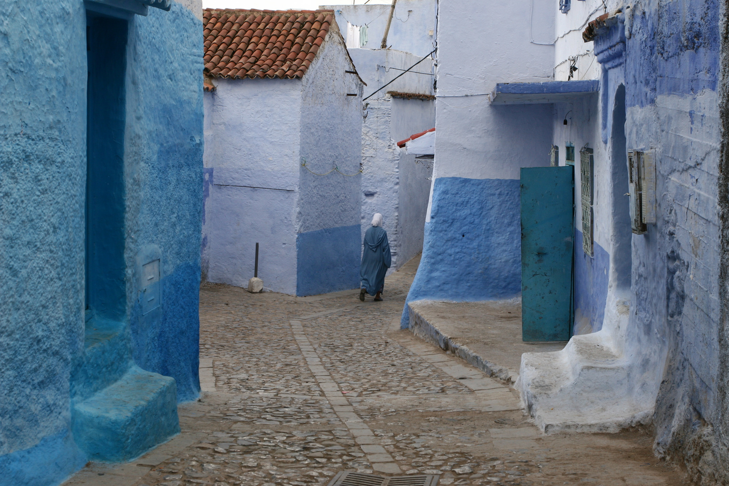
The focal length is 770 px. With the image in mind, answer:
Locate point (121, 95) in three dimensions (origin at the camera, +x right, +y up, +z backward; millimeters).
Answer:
(-1644, 996, -5191)

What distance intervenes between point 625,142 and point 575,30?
102 inches

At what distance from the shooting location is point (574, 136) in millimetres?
9055

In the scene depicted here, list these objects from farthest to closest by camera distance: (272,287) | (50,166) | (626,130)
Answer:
(272,287), (626,130), (50,166)

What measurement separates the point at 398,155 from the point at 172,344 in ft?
44.7

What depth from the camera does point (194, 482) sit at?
437 cm

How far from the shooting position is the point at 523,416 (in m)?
6.01

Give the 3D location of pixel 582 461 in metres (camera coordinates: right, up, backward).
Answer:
(1.30, -1.31, -4.61)

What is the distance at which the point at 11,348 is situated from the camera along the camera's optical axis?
373 cm

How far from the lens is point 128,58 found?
17.2 ft

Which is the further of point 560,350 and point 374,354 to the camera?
point 374,354

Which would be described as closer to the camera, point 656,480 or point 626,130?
point 656,480

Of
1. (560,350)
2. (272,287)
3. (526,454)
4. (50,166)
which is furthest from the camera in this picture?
(272,287)

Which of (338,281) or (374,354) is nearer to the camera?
(374,354)

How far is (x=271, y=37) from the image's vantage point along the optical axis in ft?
53.3

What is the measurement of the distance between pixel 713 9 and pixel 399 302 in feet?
37.7

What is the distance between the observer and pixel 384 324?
1257cm

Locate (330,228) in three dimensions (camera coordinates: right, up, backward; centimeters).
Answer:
(-75, 31, -1670)

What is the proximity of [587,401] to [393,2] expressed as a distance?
18526mm

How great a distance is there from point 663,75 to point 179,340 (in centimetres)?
433

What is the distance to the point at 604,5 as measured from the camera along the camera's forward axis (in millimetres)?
7270

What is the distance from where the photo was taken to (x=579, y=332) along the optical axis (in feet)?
28.0

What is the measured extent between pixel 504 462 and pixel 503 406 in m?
1.75
